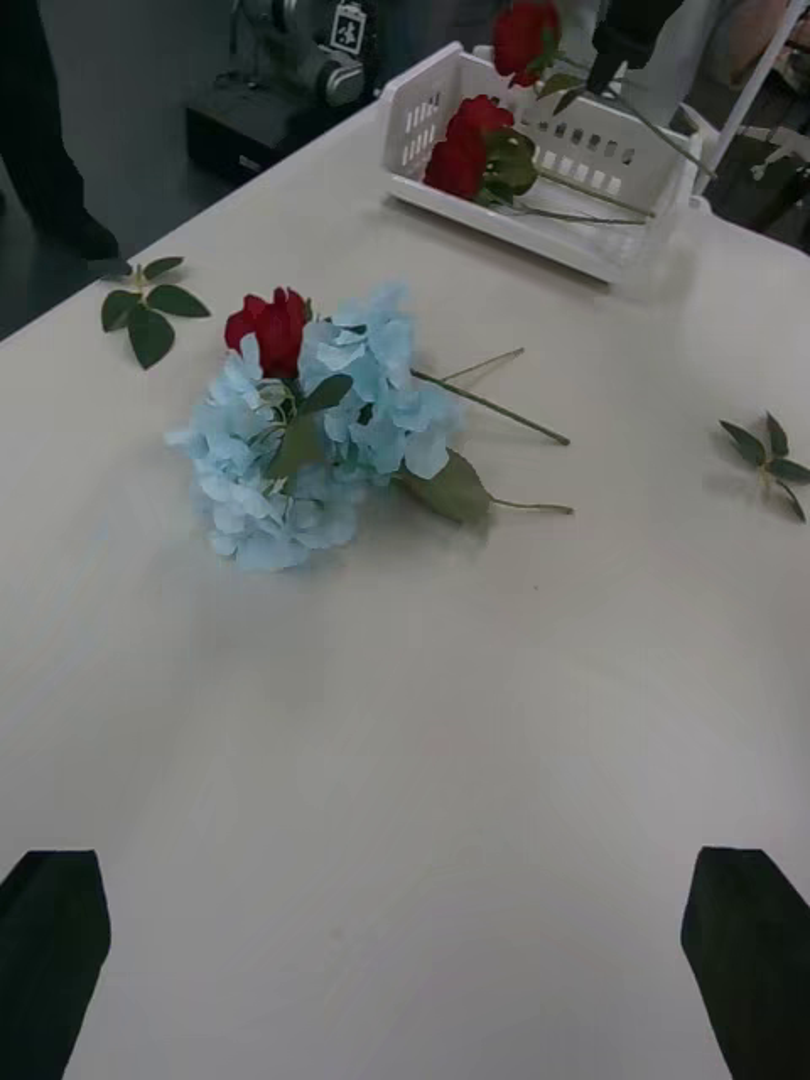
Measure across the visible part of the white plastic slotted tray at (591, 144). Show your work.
Actual span ≈ 36.6 cm
Edge pixels: (381, 102), (675, 220)
Span in pixels = √((675 − 381)² + (220 − 102)²) = 317 px
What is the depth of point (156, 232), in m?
2.029
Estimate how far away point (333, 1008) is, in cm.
31.9
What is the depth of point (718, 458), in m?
0.643
